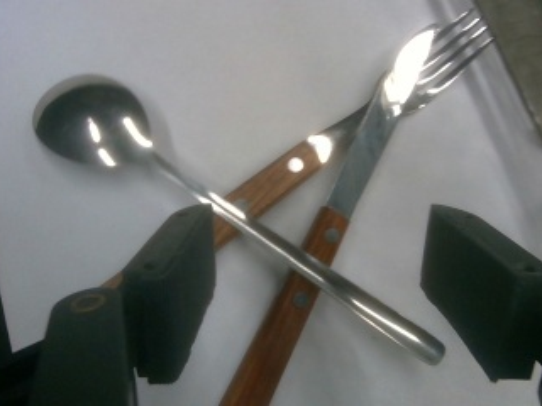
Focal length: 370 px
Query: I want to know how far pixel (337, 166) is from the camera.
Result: 0.16 m.
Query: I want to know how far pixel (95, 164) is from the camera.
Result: 0.15 m.
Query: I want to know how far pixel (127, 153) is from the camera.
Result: 0.15 m.
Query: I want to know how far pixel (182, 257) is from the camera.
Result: 0.07 m.
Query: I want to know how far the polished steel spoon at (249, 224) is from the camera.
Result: 0.14 m.
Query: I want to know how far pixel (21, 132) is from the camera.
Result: 0.15 m.
